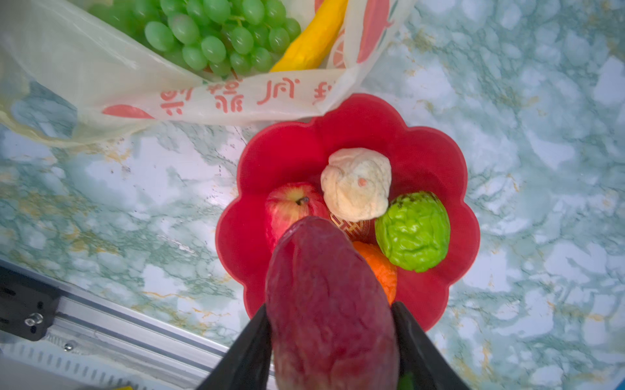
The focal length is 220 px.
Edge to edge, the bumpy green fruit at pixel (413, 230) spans 6.5 cm.
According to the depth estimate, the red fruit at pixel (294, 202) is 19.9 cm from the camera.
